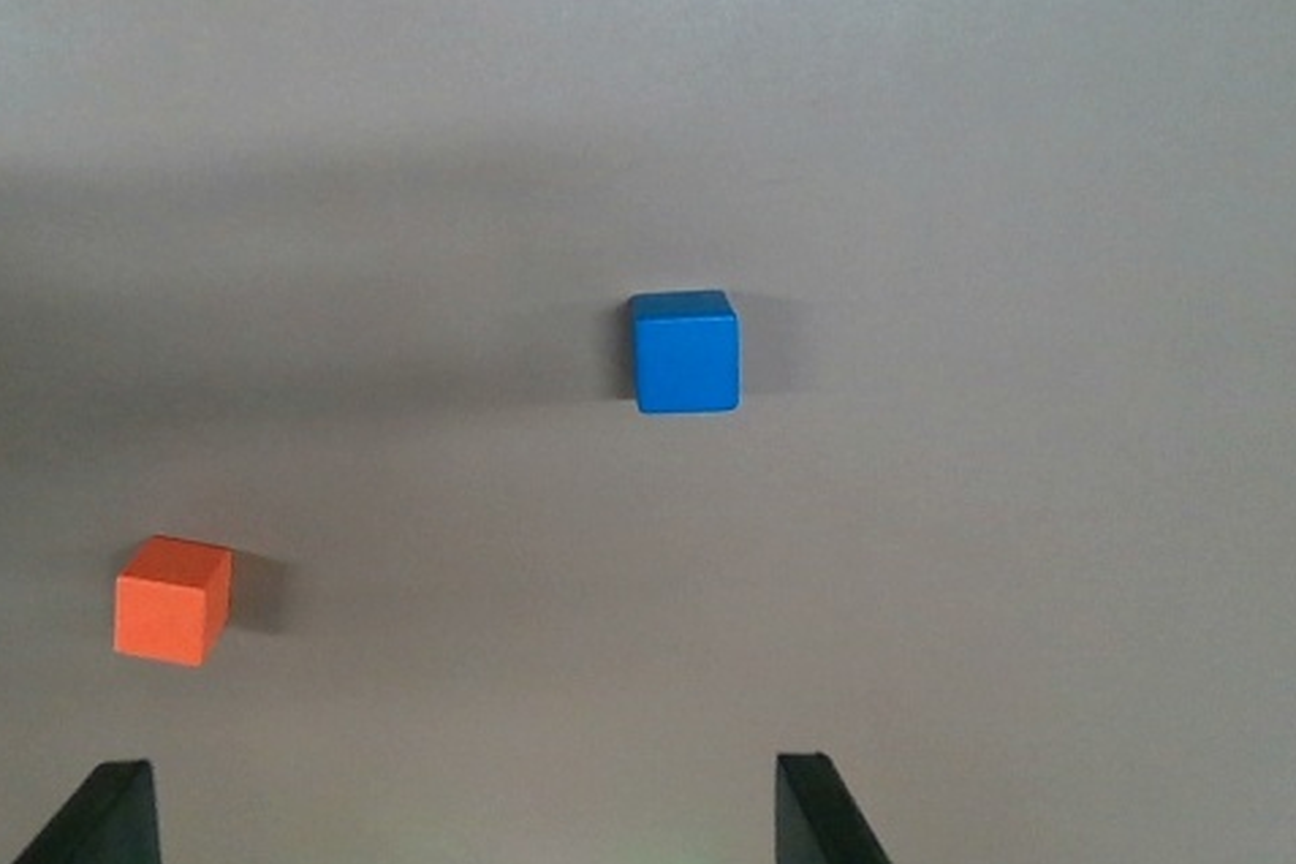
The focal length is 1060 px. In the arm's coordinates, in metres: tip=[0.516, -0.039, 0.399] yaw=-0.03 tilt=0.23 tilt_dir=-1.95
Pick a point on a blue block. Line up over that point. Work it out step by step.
Blue block: pixel (683, 330)
Spot straight below the gripper: (567, 254)
Error right in the image ≈ 0.058 m
Error up in the image ≈ -0.027 m
Image right, in the arm's axes = (cos(yaw), sin(yaw)) = (cos(-0.03), sin(-0.03)) = (1.000, -0.030)
Image up, in the arm's axes = (-sin(yaw), cos(yaw)) = (0.030, 1.000)
Move = error right · image right + error up · image up = 0.058 · (1.000, -0.030) + (-0.027) · (0.030, 1.000) = (0.057, -0.029) m
Goal = tip + move = (0.516, -0.039) + (0.057, -0.029) = (0.573, -0.068) m
Length of the move = √(0.057² + (-0.029)²) = 0.064 m
Lined up before moving (within 0.02 m)? 0.064 ≥ 0.02, so no
